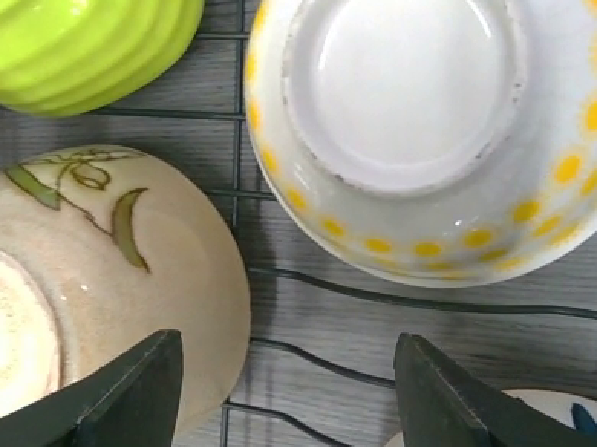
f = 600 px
Operator: If the gripper moves 120 millimeters forward, will its fingertips overshoot the lime-green bowl at column 57, row 8? Return a boolean.
Robot: True
Operator: If the lime-green bowl at column 57, row 8 stays put, which way does the yellow-dotted cream bowl at column 463, row 69 go to reach it, right or left?
Robot: Left.
Operator: When the yellow-dotted cream bowl at column 463, row 69 is moved to the beige bowl at column 81, row 251, does it go right or left in the photo?
Robot: Left.
Operator: In the image, does the beige bowl at column 81, row 251 appear up or down from the lime-green bowl at column 57, row 8?
Robot: Down.
Operator: With the yellow-dotted cream bowl at column 463, row 69 as the reference, is the beige bowl at column 81, row 251 down or up on screen?
Robot: Down.
